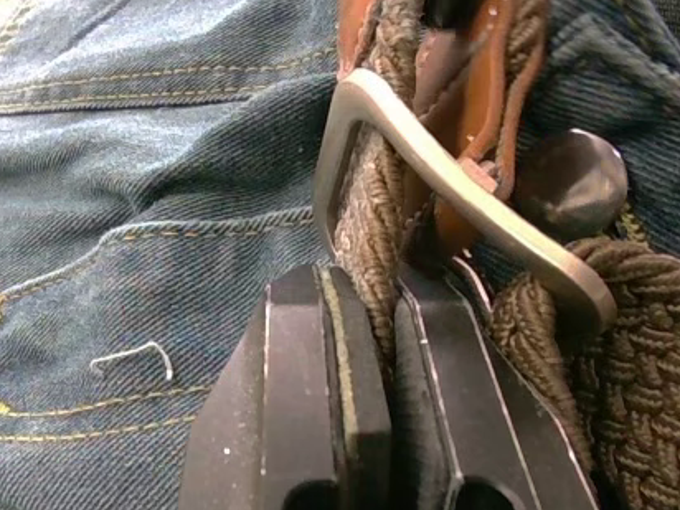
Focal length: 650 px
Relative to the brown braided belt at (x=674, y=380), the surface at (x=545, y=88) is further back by 2.5 centimeters.
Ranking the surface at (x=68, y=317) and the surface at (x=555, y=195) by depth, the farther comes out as the surface at (x=68, y=317).
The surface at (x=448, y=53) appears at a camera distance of 9.6 centimeters.
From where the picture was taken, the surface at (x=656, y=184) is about 9.9 centimeters away.
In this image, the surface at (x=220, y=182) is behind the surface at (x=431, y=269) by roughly 5.9 centimeters.
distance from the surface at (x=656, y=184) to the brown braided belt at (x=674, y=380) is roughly 3.4 centimeters
